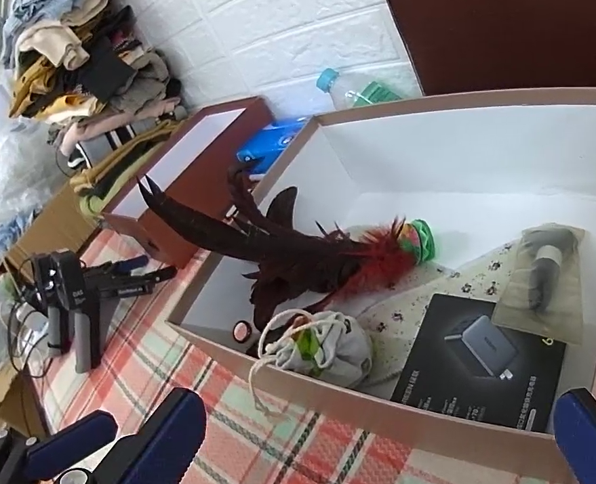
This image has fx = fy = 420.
The picture puts point column 157, row 430 at a depth of eighty-nine millimetres.
Between point column 110, row 396 and point column 295, row 227, the one lying at greater depth is point column 110, row 396.
For point column 440, row 126 versus point column 150, row 227, closer to the camera is point column 440, row 126.
The distance from the camera to point column 258, row 468 comes out to three hundred sixteen millimetres.
Seen from the camera, point column 286, row 131 lies at a depth of six hundred one millimetres.
